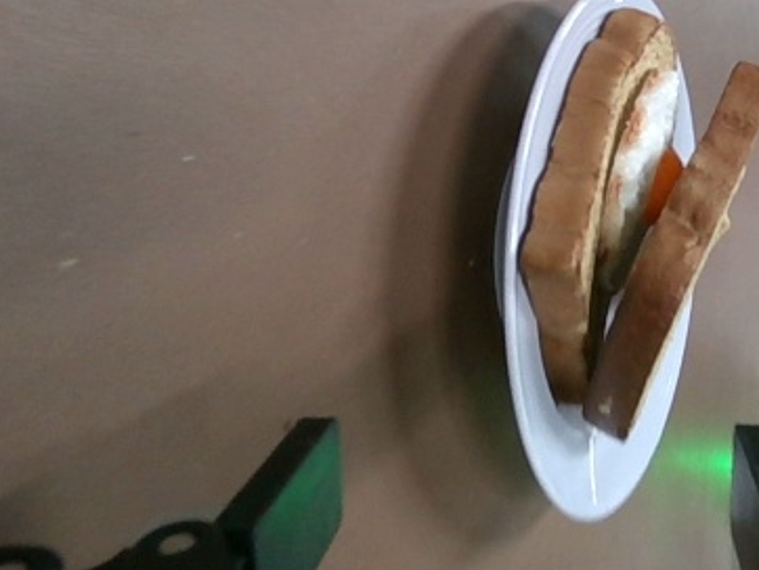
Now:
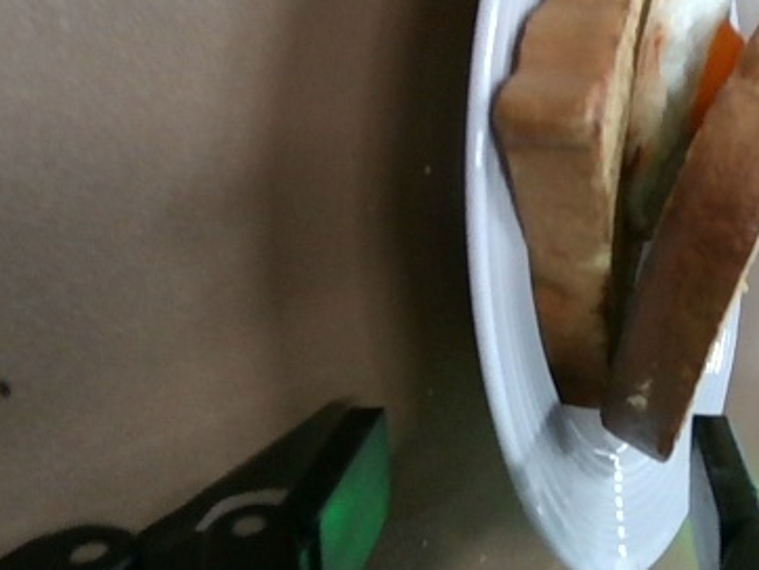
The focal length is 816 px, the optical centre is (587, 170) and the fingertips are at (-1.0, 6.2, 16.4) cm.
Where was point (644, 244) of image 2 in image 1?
[611, 299]
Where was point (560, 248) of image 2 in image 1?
[557, 321]
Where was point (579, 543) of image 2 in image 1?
[567, 494]
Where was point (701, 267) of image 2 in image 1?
[640, 335]
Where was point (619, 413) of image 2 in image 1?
[593, 412]
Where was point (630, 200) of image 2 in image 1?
[601, 276]
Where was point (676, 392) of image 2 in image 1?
[627, 405]
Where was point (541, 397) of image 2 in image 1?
[545, 405]
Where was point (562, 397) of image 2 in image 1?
[557, 400]
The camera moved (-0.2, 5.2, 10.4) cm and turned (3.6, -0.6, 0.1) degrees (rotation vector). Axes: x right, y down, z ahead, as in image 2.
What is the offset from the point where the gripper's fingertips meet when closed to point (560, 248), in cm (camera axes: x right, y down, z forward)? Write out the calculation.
Same point in image 1: (557, 321)
Lens distortion: small
Without the rotation = (557, 321) rotated by (-3.6, 0.6, -0.1) degrees = (566, 375)
Shift in y = 375 - 248 = 127 px
Pixels from centre = 375 - 170 = 205 px
Depth = (focal length · move down - pixels from centre · move ahead) / shift = (816 · 5.2 - 205 · 10.4) / 127 = (4243.2 - 2132) / 127 = 2111.2 / 127 = 16.6 cm
Right of the camera = (x - centre x) · depth / focal length = (560 - 587) · 16.6 / 816 = -0.5 cm
Down from the camera = (y - centre y) · depth / focal length = (248 - 170) · 16.6 / 816 = 1.6 cm
Offset = (right, down, depth) - fingertips = (-0.5, 1.6, 16.6) - (-1.0, 6.2, 16.4) = (0.5, -4.6, 0.2) cm
Would the fingertips close on that exact spot? no
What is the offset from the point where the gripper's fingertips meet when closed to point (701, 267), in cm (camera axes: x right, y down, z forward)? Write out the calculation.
Same point in image 1: (640, 335)
Lens distortion: small
Without the rotation = (640, 335) rotated by (-3.6, 0.6, -0.1) degrees = (650, 389)
Shift in y = 389 - 267 = 122 px
Pixels from centre = 389 - 170 = 219 px
Depth = (focal length · move down - pixels from centre · move ahead) / shift = (816 · 5.2 - 219 · 10.4) / 122 = (4243.2 - 2277.6) / 122 = 1965.6 / 122 = 16.1 cm
Right of the camera = (x - centre x) · depth / focal length = (701 - 587) · 16.1 / 816 = 2.2 cm
Down from the camera = (y - centre y) · depth / focal length = (267 - 170) · 16.1 / 816 = 1.9 cm
Offset = (right, down, depth) - fingertips = (2.2, 1.9, 16.1) - (-1.0, 6.2, 16.4) = (3.2, -4.3, -0.3) cm
Would the fingertips close on that exact spot? no
